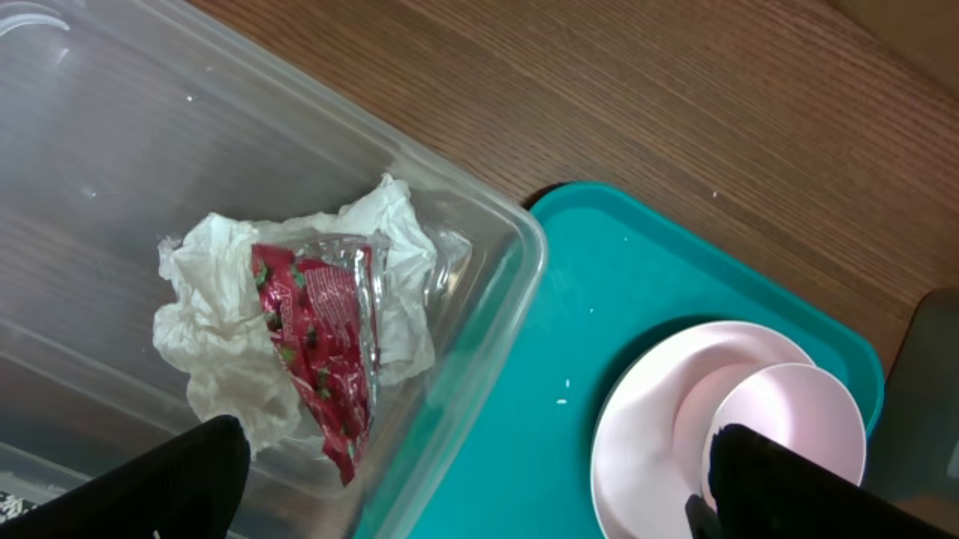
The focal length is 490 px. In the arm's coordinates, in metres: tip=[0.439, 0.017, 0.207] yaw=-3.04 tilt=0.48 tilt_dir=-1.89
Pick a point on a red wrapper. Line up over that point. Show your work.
Red wrapper: at (318, 279)
Going straight down, the gripper lands at: (413, 324)
Offset right in the image ≈ -0.048 m
Offset up in the image ≈ 0.026 m
Image right, in the arm's axes = (cos(yaw), sin(yaw)) = (cos(-3.04), sin(-3.04)) = (-0.995, -0.101)
Image up, in the arm's axes = (-sin(yaw), cos(yaw)) = (0.101, -0.995)
Move = offset right · image right + offset up · image up = -0.048 · (-0.995, -0.101) + 0.026 · (0.101, -0.995) = (0.050, -0.021) m
New position = tip + move = (0.439, 0.017) + (0.050, -0.021) = (0.489, -0.004) m
Length of the move = √(0.050² + (-0.021)²) = 0.054 m
Lined up before moving (within 0.02 m)? 0.054 ≥ 0.02, so no
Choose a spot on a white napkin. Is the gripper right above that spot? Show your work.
White napkin: at (212, 337)
Going straight down, the gripper lands at: (413, 324)
Offset right in the image ≈ -0.103 m
Offset up in the image ≈ -0.005 m
Image right, in the arm's axes = (cos(yaw), sin(yaw)) = (cos(-3.04), sin(-3.04)) = (-0.995, -0.101)
Image up, in the arm's axes = (-sin(yaw), cos(yaw)) = (0.101, -0.995)
Move = offset right · image right + offset up · image up = -0.103 · (-0.995, -0.101) + (-0.005) · (0.101, -0.995) = (0.102, 0.015) m
New position = tip + move = (0.439, 0.017) + (0.102, 0.015) = (0.541, 0.032) m
Length of the move = √(0.102² + 0.015²) = 0.103 m
Lined up (within 0.02 m)? 0.103 ≥ 0.02, so no
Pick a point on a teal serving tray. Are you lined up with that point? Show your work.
Teal serving tray: at (640, 282)
Going straight down, the gripper lands at: (413, 324)
Offset right in the image ≈ 0.154 m
Offset up in the image ≈ 0.021 m
Image right, in the arm's axes = (cos(yaw), sin(yaw)) = (cos(-3.04), sin(-3.04)) = (-0.995, -0.101)
Image up, in the arm's axes = (-sin(yaw), cos(yaw)) = (0.101, -0.995)
Move = offset right · image right + offset up · image up = 0.154 · (-0.995, -0.101) + 0.021 · (0.101, -0.995) = (-0.151, -0.036) m
New position = tip + move = (0.439, 0.017) + (-0.151, -0.036) = (0.288, -0.019) m
Length of the move = √((-0.151)² + (-0.036)²) = 0.155 m
Lined up (within 0.02 m)? 0.155 ≥ 0.02, so no
